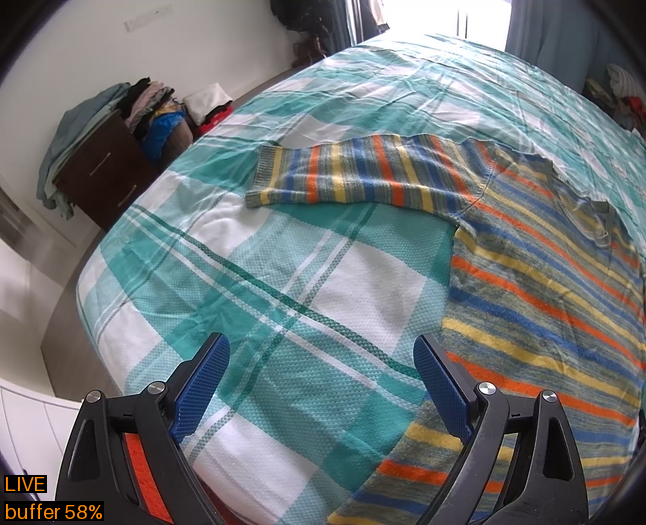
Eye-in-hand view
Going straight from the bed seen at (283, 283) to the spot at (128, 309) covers 17.4 cm.
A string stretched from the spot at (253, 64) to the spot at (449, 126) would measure 207.4 cm.
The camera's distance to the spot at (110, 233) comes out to 29.8 cm.
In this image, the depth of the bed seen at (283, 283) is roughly 20.4 cm.
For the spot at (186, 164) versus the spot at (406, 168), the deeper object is the spot at (186, 164).
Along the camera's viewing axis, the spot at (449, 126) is 28.8 cm out.
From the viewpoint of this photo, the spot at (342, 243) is 21.9 cm away.
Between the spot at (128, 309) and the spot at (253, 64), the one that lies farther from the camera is the spot at (253, 64).
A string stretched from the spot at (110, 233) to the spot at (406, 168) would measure 44.4 cm.
